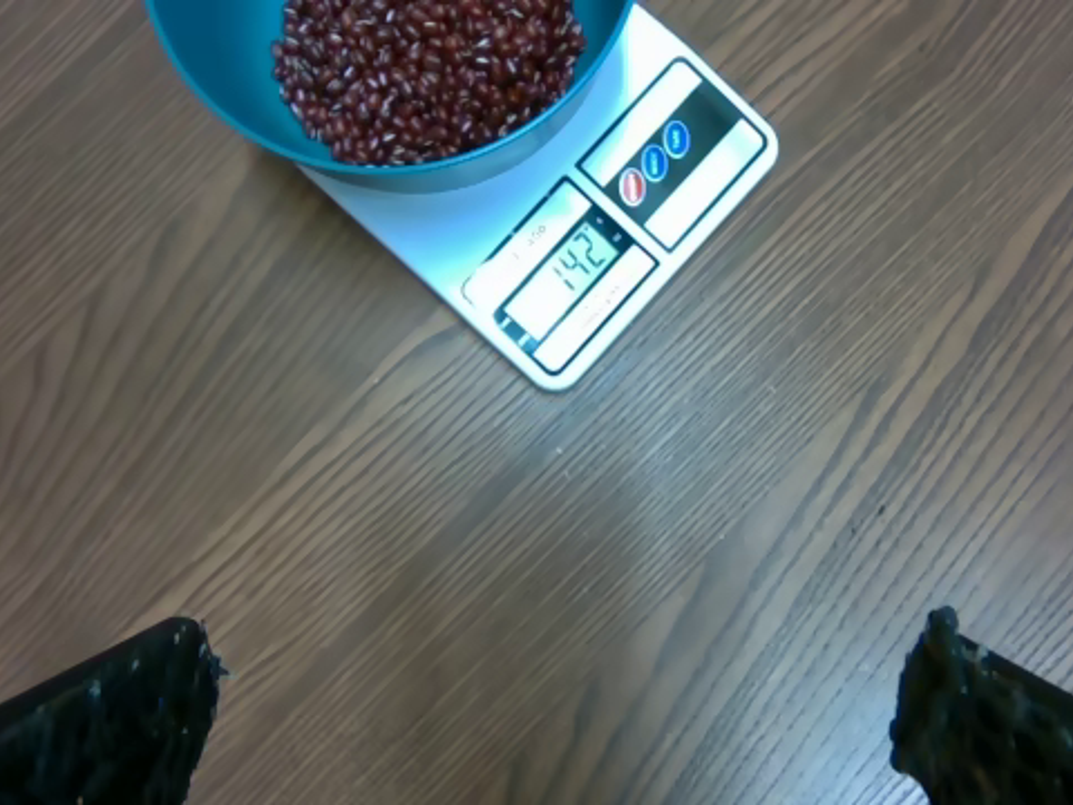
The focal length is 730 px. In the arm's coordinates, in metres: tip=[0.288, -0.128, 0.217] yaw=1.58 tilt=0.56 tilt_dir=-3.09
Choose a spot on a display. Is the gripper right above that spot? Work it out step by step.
Display: at (571, 267)
Going straight down, the gripper lands at: (580, 535)
Offset right in the picture ≈ -0.005 m
Offset up in the picture ≈ 0.115 m
Picture right, in the arm's axes = (cos(yaw), sin(yaw)) = (cos(1.58), sin(1.58)) = (-0.009, 1.000)
Picture up, in the arm's axes = (-sin(yaw), cos(yaw)) = (-1.000, -0.009)
Move = offset right * picture right + offset up * picture up = -0.005 * (-0.009, 1.000) + 0.115 * (-1.000, -0.009) = (-0.115, -0.006) m
Goal = tip + move = (0.288, -0.128) + (-0.115, -0.006) = (0.173, -0.134) m
Distance to move = sqrt((-0.115)^2 + (-0.006)^2) = 0.115 m
Lined up (within 0.02 m)? 0.115 >= 0.02, so no
